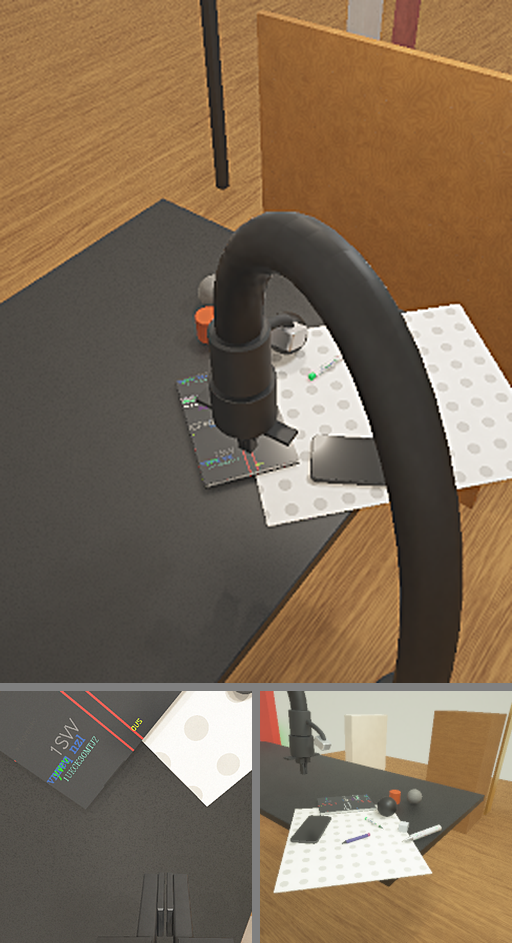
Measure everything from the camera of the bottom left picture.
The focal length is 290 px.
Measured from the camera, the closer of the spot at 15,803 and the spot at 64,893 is the spot at 15,803.
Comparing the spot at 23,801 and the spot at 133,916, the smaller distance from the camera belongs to the spot at 23,801.
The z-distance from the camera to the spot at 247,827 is 0.238 metres.
